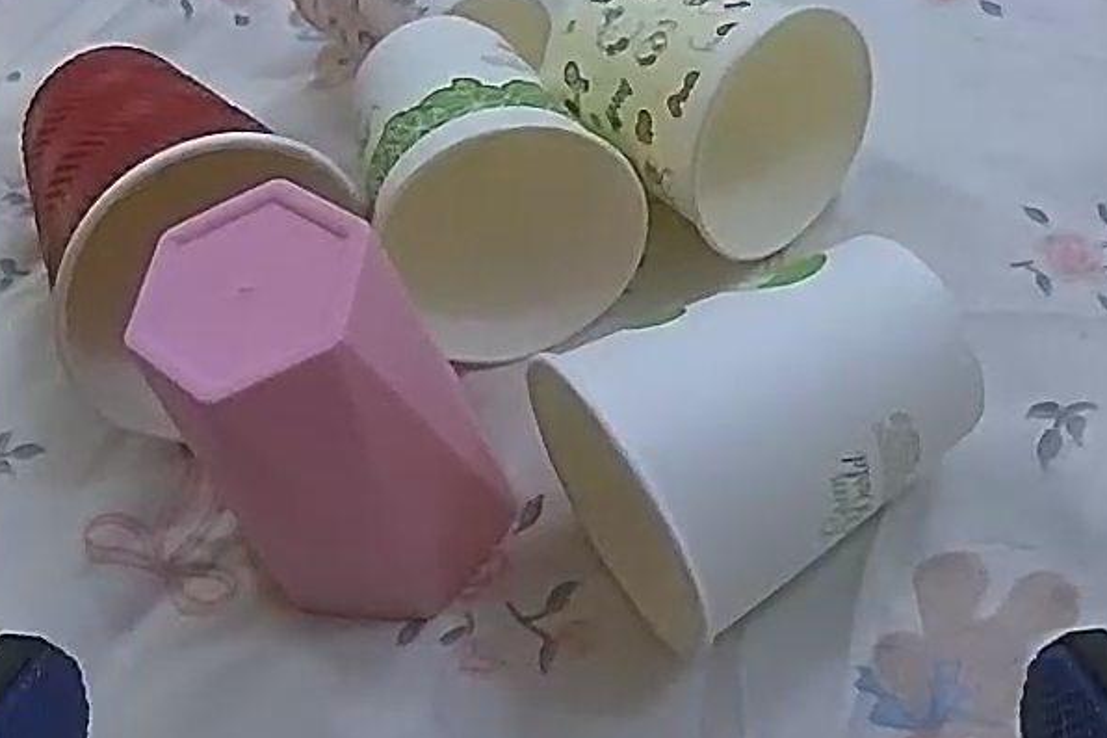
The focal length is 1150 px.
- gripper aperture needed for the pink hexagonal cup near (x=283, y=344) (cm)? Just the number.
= 5.3
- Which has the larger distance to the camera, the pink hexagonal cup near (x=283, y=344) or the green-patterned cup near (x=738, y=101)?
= green-patterned cup
